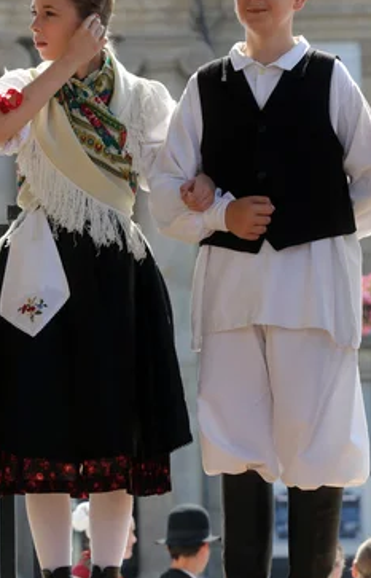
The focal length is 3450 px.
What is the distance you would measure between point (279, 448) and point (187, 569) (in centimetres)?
619

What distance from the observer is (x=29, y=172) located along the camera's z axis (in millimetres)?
8679

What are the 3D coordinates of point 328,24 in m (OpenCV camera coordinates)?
(1.40, -2.59, 33.77)

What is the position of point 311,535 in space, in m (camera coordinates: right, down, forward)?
(0.30, 0.59, 8.31)

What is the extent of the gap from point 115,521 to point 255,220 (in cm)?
95

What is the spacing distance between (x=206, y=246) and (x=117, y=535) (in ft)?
2.54

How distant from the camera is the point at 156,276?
880 cm

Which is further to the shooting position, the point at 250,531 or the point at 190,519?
the point at 190,519

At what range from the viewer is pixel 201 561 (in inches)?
569

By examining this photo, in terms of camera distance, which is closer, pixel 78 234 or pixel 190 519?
pixel 78 234

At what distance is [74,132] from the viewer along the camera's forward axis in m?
8.65

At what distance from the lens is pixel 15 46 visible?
108 feet

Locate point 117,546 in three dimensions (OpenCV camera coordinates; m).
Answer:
(-0.17, 0.64, 8.63)

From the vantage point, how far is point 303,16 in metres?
33.8

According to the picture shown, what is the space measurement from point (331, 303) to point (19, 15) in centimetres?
2505

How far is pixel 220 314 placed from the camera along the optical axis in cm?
834

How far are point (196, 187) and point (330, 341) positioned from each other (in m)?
0.49

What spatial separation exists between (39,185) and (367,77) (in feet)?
82.4

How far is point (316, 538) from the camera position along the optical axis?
27.3 ft

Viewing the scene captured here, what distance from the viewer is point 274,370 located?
8253 millimetres

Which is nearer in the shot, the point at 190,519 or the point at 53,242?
the point at 53,242
